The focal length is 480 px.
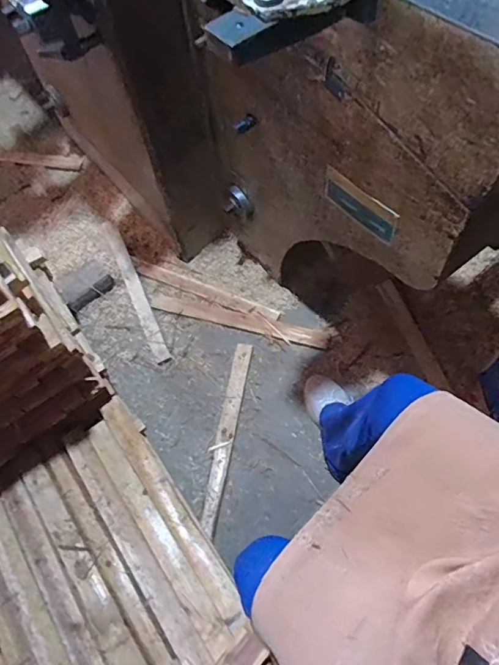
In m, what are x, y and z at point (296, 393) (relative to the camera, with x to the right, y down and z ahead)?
(0.114, 0.148, 1.158)

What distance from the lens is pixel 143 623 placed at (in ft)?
2.357

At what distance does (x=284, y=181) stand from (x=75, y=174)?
2.871 ft

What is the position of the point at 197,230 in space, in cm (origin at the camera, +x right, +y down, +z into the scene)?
(-13.7, -26.9, 125.2)

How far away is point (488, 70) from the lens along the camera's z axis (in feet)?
1.564

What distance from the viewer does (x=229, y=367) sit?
3.902ft

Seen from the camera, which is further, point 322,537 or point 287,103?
point 287,103

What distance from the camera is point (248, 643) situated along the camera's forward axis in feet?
1.774

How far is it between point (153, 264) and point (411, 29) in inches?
37.08

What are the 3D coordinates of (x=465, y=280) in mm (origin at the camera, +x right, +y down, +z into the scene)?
(532, -129, 1177)

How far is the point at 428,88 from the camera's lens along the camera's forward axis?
21.52 inches

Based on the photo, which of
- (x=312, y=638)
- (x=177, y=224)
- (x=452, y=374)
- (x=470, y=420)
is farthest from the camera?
(x=177, y=224)

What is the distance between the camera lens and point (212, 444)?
3.581 feet

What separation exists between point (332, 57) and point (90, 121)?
2.694ft

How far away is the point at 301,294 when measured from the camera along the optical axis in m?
1.286

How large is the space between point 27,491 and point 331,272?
872 millimetres

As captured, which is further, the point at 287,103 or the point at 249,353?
the point at 249,353

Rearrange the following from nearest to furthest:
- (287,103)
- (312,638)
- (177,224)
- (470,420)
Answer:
(312,638) < (470,420) < (287,103) < (177,224)

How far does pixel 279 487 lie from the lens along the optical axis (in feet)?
3.420

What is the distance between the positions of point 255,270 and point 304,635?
932mm

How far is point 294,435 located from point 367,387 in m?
0.217

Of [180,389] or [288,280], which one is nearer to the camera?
[180,389]

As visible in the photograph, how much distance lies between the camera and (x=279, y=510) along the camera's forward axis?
1017mm
